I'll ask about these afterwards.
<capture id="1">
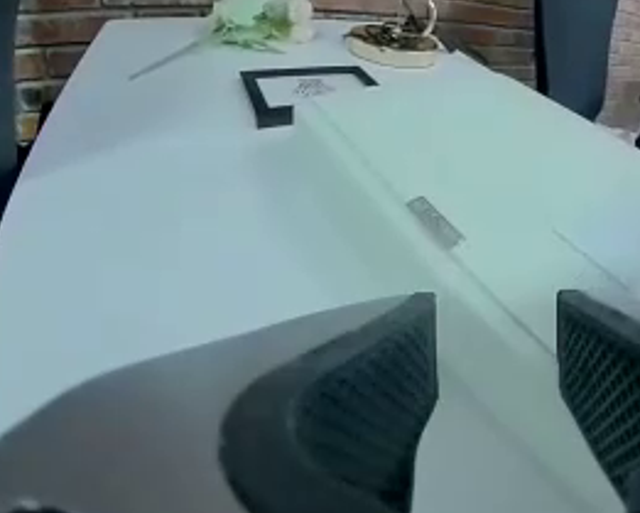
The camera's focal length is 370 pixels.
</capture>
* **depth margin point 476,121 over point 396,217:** 2.6 inches.
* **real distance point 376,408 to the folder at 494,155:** 7.5 inches.
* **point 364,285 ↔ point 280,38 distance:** 17.6 inches.
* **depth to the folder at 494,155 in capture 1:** 9.0 inches.
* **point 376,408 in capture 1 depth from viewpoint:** 4.1 inches.
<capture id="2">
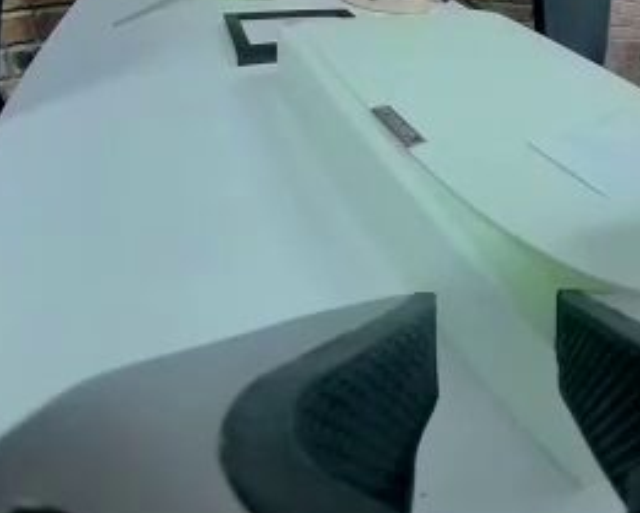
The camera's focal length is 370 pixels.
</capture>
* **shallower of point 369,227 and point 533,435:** Point 533,435.
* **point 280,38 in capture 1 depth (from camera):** 20.3 inches.
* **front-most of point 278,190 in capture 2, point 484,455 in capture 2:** Point 484,455 in capture 2.
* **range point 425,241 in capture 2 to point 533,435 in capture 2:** 3.4 inches.
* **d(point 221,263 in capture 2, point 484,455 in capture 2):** 5.5 inches.
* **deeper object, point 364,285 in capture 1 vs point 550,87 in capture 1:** Point 550,87 in capture 1.
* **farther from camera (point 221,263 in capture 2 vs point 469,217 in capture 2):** Point 221,263 in capture 2.
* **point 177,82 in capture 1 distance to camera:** 16.1 inches.
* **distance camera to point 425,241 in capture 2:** 5.4 inches.
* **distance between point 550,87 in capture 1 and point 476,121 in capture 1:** 23.3 inches.
